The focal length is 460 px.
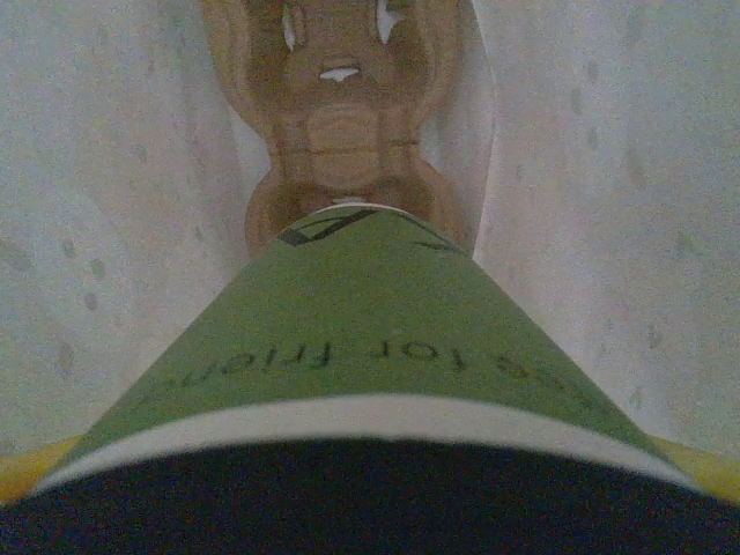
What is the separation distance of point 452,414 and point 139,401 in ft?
0.131

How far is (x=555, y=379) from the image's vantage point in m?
0.062

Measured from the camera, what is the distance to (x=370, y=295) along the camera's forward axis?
72 mm

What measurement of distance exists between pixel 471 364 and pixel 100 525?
0.147ft

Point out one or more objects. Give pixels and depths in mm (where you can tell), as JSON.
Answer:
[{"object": "cardboard carrier", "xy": [335, 116]}, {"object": "takeout coffee", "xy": [370, 335], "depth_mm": 61}]

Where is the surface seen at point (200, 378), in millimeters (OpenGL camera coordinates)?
(-22, -13, -58)

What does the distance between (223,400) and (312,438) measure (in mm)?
13

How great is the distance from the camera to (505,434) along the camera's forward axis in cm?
4.9

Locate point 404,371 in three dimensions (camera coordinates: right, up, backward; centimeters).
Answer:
(0.4, -1.1, -5.4)

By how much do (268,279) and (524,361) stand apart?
4.7cm

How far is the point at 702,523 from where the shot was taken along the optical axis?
0.155 ft

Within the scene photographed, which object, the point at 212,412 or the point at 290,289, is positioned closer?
the point at 212,412

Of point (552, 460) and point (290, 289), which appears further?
point (290, 289)

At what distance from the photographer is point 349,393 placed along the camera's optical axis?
0.167 feet

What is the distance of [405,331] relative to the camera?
0.063 metres

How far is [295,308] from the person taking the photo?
0.070 m

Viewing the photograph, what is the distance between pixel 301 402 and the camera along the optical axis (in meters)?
0.050
